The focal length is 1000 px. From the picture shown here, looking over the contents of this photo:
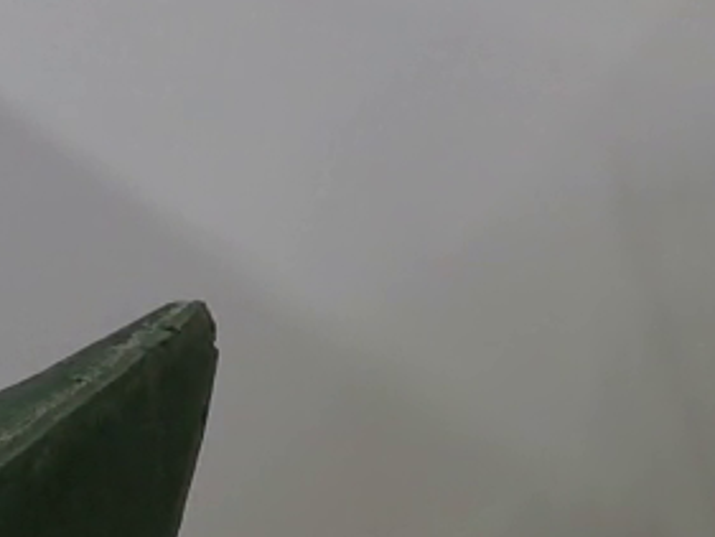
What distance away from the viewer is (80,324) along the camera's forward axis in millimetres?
705

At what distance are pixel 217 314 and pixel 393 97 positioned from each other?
0.193m

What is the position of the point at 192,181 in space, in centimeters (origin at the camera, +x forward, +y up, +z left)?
(67.1, 5.8, 10.7)

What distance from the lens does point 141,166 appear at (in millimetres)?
666

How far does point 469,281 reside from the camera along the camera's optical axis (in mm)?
703

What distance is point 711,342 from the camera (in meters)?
0.727

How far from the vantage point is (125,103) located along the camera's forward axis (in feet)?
2.136

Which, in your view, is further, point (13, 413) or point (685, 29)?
point (685, 29)

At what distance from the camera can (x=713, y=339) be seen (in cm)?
72.7

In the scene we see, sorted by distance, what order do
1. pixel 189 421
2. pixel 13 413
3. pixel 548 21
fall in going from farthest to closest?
1. pixel 548 21
2. pixel 189 421
3. pixel 13 413

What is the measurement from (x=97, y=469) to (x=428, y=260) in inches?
23.19

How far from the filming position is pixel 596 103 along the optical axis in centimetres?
66.1

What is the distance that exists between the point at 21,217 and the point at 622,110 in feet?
1.328

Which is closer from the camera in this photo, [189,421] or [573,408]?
[189,421]

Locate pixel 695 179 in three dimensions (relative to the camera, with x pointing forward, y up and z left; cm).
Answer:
(68.2, 6.3, -24.0)

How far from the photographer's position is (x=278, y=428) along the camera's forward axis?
73.9 centimetres

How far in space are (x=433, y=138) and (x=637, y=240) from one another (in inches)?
6.55

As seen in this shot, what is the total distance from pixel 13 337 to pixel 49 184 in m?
0.112

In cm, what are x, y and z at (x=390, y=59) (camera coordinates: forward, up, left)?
(64.6, 13.6, -2.2)

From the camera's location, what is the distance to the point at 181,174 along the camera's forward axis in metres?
0.669

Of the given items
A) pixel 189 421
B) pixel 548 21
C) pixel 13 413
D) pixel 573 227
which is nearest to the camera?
pixel 13 413

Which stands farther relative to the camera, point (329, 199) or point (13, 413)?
point (329, 199)

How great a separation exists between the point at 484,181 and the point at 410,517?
26.9 centimetres
